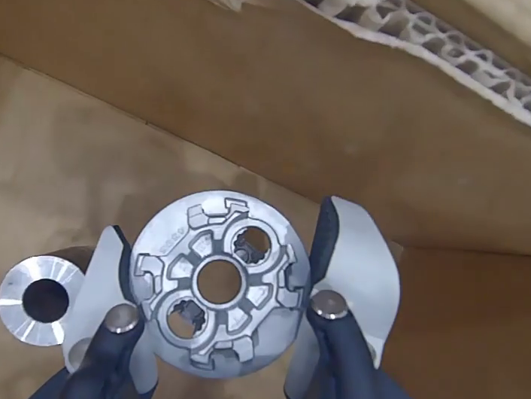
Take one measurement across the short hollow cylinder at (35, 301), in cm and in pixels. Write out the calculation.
Actual size ≈ 3.7 cm
Edge pixels: (22, 341), (51, 253)
Size in pixels = √((51 - 22)² + (341 - 253)²) = 93 px
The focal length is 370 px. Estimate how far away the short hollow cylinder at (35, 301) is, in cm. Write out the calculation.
Depth = focal length · actual size / size in pixels = 370 · 3.7 / 93 = 14.7 cm
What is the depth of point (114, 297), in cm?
9.9
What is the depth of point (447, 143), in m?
0.093
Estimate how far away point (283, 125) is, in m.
0.127
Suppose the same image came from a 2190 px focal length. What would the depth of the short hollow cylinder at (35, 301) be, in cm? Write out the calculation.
Depth = focal length · actual size / size in pixels = 2190 · 3.7 / 93 = 87.1 cm
